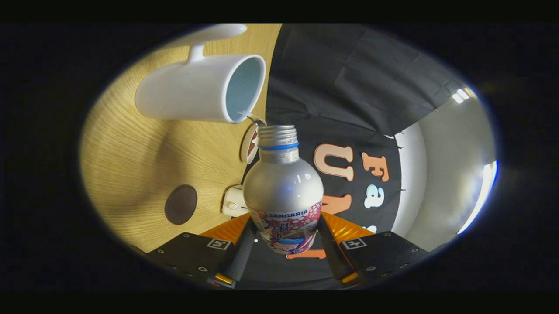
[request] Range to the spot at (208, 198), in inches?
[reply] Approximately 12.5 in
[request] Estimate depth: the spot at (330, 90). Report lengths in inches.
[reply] Approximately 27.5 in
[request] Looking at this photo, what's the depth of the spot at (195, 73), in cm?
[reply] Approximately 5.6 cm
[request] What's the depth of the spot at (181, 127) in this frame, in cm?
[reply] Approximately 14.7 cm
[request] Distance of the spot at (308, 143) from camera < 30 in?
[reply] No
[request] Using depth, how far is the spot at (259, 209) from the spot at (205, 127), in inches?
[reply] Approximately 7.8 in
